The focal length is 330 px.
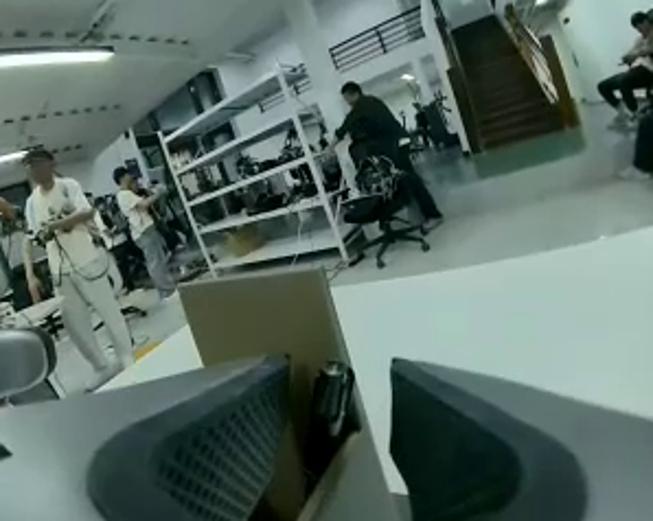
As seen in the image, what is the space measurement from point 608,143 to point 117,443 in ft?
13.206

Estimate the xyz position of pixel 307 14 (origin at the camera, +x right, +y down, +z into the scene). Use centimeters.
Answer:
(-18.6, -230.7, 257.9)

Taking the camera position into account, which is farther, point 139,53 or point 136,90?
point 136,90

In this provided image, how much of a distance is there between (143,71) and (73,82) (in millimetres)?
844

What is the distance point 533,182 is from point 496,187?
0.376 meters

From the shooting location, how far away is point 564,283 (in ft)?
0.915

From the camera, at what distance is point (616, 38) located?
251.5 cm

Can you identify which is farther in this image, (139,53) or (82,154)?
(82,154)

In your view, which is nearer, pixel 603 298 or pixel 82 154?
pixel 603 298

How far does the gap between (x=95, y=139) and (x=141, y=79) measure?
1387 mm

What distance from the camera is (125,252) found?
4.267m

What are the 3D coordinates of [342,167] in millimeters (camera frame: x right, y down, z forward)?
(148, -835, 2883)

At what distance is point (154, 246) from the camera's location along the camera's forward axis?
3.648 metres

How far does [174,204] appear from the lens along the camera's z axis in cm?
420.2

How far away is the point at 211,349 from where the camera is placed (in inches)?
5.73

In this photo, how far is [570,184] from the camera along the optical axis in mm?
2316

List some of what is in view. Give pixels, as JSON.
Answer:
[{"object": "dark pen", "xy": [334, 397]}]

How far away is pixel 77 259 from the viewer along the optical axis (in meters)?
1.861
